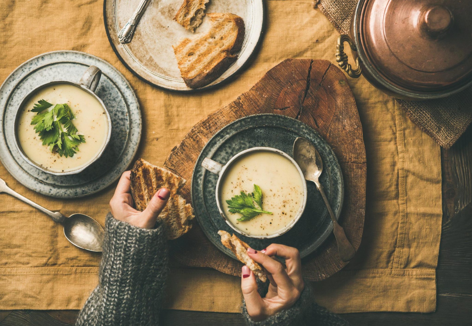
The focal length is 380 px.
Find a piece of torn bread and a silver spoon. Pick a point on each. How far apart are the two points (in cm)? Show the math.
Piece of torn bread: at (175, 203), depth ≈ 50.5 cm
Silver spoon: at (312, 175), depth ≈ 50.9 cm
Offset in the image plane ≈ 18.8 cm
Depth offset = 50.9 - 50.5 = 0.4 cm
Total distance = √(offset in the image plane² + depth offset²) = √(18.8² + 0.4²) = 18.8 cm
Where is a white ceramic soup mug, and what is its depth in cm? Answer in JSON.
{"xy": [84, 85], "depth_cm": 49.9}
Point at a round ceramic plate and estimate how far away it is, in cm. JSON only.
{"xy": [281, 141], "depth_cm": 51.8}
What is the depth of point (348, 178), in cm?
52.8
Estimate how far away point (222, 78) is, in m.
0.549
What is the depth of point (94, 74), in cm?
50.3
